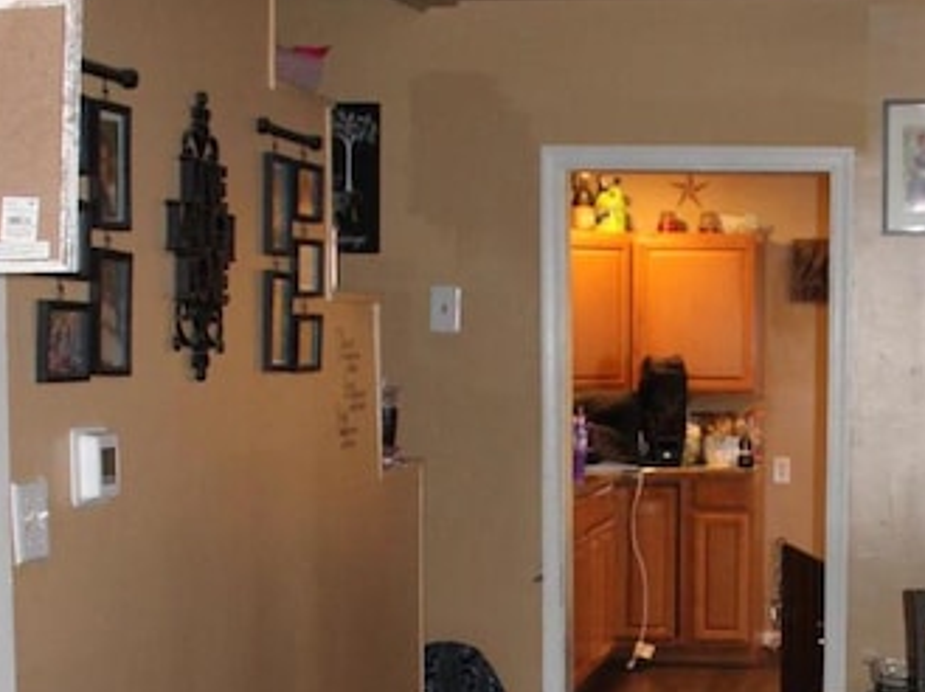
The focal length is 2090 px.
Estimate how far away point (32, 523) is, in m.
3.08
